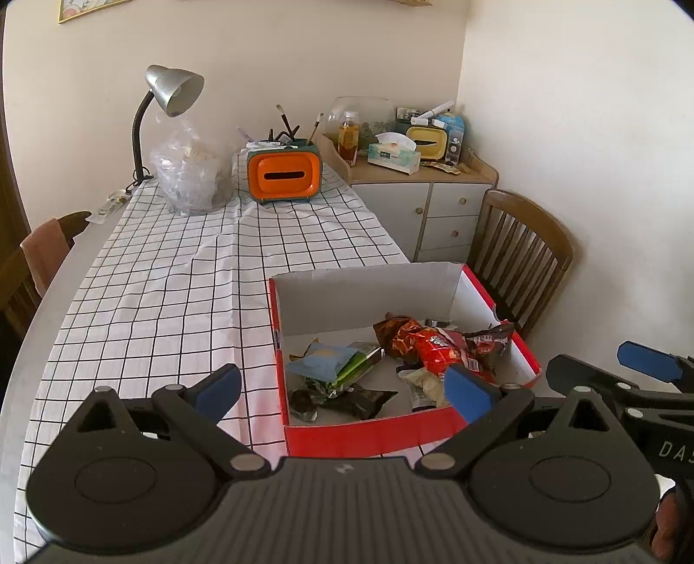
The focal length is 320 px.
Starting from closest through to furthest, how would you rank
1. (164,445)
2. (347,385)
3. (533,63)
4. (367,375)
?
(164,445), (347,385), (367,375), (533,63)

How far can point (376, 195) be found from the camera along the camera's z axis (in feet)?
3.203

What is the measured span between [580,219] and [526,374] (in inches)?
29.72

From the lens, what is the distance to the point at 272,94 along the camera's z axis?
0.974 metres

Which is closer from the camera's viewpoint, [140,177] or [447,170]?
[140,177]

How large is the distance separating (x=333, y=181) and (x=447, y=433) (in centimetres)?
79.7

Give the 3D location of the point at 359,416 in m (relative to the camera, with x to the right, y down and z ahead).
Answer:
(0.018, 0.149, 0.358)

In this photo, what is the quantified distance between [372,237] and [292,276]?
34.0 centimetres

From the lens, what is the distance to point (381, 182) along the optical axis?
961mm

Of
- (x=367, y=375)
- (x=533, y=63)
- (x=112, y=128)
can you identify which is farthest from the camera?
(x=112, y=128)

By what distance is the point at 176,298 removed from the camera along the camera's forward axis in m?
0.512

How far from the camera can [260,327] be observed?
1.571ft

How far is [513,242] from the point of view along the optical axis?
103.4cm

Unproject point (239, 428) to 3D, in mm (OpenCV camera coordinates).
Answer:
(-123, 165, 346)

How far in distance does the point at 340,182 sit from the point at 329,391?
72.5cm

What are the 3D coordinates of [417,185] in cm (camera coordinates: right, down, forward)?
(24.0, -33.8, 100.4)

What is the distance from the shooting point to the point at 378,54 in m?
0.979

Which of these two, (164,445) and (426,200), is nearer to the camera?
(164,445)

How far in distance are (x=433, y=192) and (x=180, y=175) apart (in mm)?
787

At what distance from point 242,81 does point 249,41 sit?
15.2 centimetres

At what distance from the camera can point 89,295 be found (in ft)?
1.608

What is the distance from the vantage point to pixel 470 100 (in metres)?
1.112

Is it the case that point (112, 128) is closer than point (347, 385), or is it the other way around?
point (347, 385)
